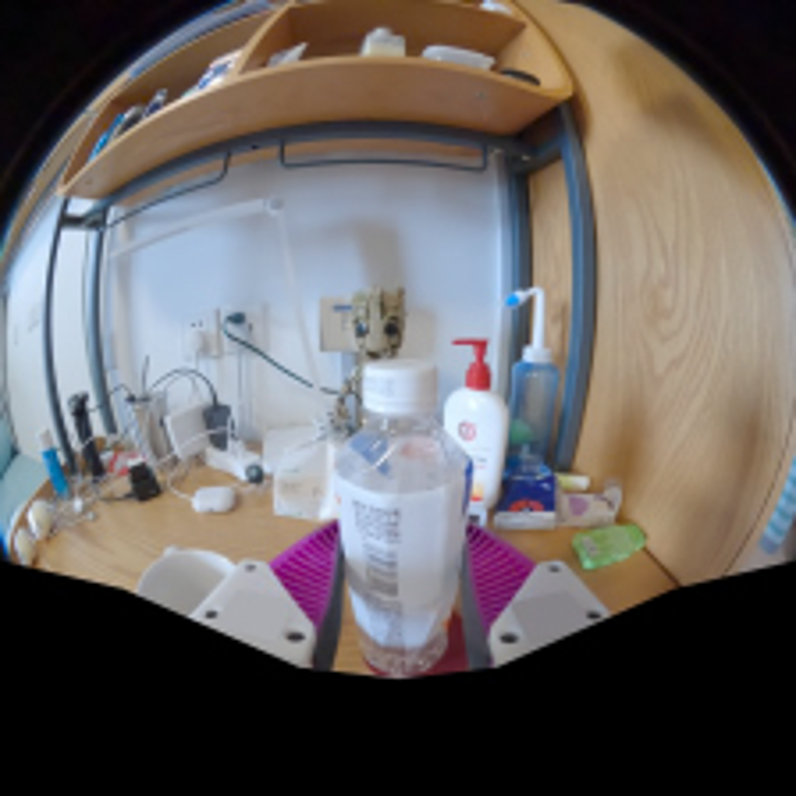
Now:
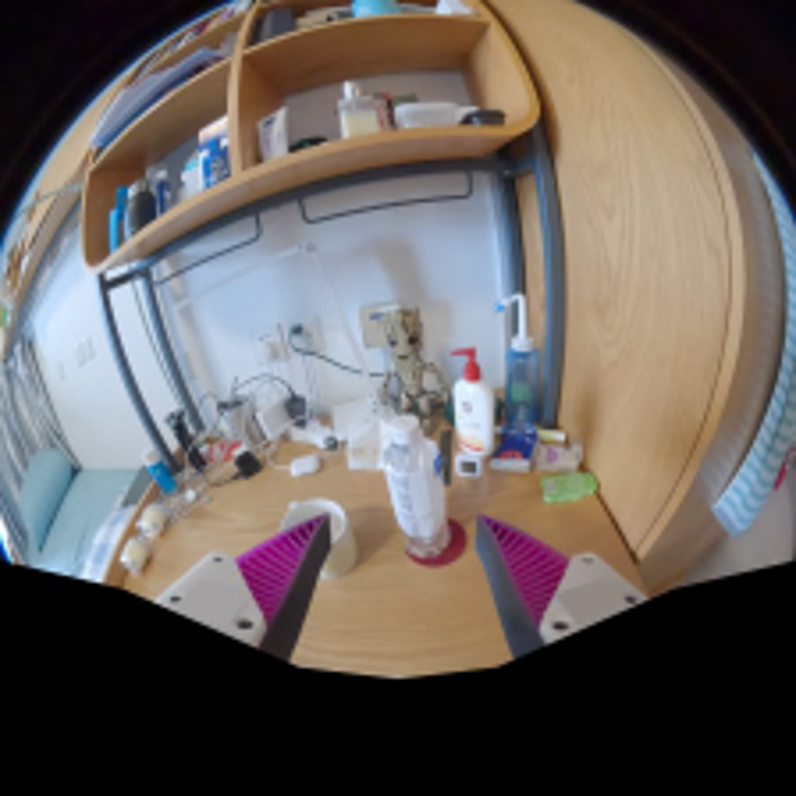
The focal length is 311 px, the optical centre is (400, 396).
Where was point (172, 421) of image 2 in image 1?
[73, 403]
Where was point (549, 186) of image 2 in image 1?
[579, 167]
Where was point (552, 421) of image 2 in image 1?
[569, 463]
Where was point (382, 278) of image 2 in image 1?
[356, 266]
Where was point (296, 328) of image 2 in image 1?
[237, 317]
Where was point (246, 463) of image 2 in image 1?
[141, 481]
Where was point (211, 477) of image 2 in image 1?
[103, 490]
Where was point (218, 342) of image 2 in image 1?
[146, 324]
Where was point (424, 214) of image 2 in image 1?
[420, 199]
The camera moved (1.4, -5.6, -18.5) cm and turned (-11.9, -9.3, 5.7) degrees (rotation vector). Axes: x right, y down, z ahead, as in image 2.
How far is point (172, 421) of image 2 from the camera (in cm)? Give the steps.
Same point in image 1: (73, 403)
Lens distortion: too large to triangulate
Estimated depth ~ 53.6 cm
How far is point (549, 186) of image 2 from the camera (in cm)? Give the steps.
Same point in image 1: (579, 167)
Lens distortion: too large to triangulate
Estimated depth ~ 33.4 cm
